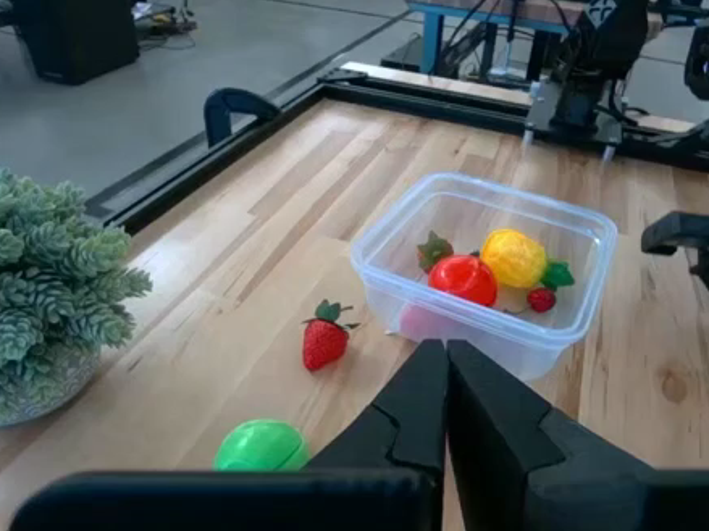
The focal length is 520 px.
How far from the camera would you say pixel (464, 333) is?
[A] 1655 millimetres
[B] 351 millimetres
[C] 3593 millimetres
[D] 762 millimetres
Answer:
B
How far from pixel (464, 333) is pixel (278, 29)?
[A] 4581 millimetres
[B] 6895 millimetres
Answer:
A
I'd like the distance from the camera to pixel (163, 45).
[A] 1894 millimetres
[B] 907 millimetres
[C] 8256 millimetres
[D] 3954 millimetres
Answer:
D
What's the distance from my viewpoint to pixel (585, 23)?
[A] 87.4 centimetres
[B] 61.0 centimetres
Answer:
B
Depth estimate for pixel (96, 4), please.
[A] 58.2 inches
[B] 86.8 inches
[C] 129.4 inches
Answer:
C
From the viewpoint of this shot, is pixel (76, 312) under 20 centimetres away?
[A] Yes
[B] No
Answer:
B
